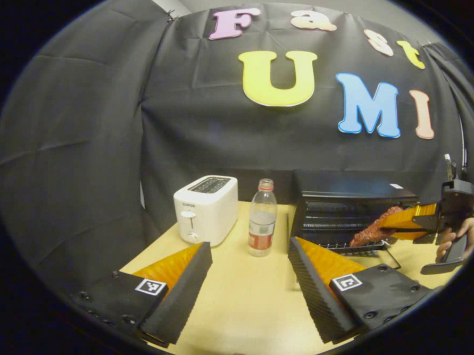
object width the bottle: 6.4 cm
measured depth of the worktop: 27.0 cm
